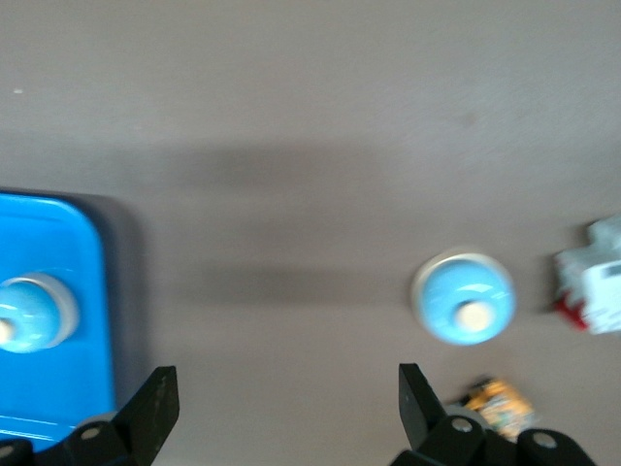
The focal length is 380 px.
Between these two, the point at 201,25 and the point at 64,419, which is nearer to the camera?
the point at 201,25

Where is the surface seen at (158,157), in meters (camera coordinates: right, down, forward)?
(-0.115, -0.057, 0.278)

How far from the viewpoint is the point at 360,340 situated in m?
0.29

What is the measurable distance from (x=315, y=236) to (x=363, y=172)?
0.06 m

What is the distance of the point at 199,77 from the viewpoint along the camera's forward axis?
0.26 meters

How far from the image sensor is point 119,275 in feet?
1.00

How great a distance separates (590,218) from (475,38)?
14.1 centimetres

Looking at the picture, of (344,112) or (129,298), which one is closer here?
(344,112)

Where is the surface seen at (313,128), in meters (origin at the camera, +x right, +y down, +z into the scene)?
(0.001, -0.073, 0.259)

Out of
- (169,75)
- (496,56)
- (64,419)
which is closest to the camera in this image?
(496,56)

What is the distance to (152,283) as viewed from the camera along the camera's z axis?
0.30 meters

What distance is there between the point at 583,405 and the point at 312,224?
0.25 meters

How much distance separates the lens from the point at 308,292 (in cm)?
28.9

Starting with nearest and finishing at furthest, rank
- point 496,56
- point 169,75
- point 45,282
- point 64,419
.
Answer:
point 496,56, point 169,75, point 45,282, point 64,419

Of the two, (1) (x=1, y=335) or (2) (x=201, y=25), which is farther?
(1) (x=1, y=335)

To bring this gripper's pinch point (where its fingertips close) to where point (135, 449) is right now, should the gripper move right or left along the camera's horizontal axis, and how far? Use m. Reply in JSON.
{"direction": "left", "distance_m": 0.042}

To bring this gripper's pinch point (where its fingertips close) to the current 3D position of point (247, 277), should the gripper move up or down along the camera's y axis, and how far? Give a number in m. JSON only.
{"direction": "up", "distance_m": 0.027}

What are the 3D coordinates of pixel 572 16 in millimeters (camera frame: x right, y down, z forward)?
(156, -131, 224)

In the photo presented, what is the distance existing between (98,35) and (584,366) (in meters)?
0.42

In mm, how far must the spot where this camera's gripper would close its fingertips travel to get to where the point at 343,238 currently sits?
129

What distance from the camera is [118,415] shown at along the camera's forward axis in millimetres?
115

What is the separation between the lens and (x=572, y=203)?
24.8 cm

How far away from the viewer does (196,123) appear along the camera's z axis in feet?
0.88

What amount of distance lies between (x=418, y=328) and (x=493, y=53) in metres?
0.19

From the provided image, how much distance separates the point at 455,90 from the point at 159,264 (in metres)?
0.25

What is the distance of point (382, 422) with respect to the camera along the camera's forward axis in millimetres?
308

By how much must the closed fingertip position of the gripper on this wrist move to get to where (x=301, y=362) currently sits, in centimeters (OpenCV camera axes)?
(0.1, 4.4, 14.0)
